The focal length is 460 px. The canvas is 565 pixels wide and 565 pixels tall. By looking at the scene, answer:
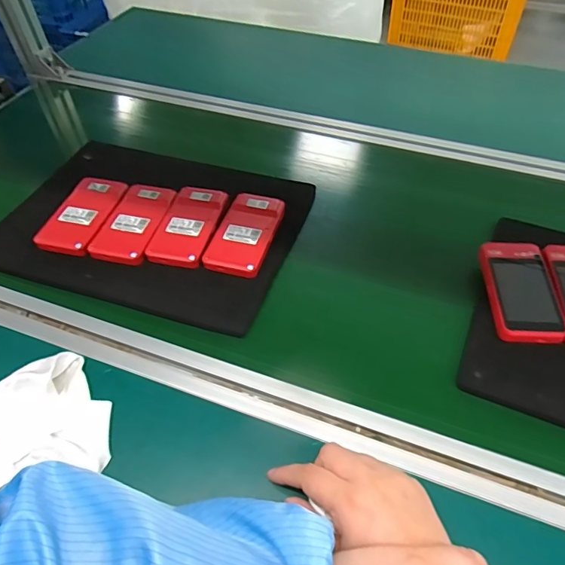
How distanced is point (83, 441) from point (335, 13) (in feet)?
4.592

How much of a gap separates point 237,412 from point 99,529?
160 mm

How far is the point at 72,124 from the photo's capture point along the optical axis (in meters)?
0.978

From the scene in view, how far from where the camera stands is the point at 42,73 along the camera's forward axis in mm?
866

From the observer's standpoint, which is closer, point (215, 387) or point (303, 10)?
point (215, 387)

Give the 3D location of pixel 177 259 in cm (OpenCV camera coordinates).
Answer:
(-11.6, -2.5, 51.3)

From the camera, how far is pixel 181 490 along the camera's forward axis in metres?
0.402

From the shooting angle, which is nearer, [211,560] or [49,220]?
[211,560]

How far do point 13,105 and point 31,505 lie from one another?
810mm

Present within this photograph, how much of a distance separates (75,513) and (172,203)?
1.223 feet

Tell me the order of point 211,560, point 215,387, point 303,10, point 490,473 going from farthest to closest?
point 303,10 → point 215,387 → point 490,473 → point 211,560

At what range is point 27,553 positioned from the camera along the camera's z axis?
0.856ft

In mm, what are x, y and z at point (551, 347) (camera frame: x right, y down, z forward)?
(258, 63, 426)

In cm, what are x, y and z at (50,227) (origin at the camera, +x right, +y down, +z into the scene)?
(-27.0, -6.3, 54.7)

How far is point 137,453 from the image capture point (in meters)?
0.396

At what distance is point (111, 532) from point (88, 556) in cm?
1.6

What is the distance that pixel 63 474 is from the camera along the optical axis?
12.03 inches

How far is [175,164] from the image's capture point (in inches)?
24.93

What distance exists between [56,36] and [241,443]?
2.378m

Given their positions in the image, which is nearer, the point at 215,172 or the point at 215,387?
the point at 215,387

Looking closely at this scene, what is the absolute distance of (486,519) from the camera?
323mm

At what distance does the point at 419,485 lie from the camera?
32.4cm

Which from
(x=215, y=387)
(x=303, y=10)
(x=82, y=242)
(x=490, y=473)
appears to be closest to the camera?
(x=490, y=473)
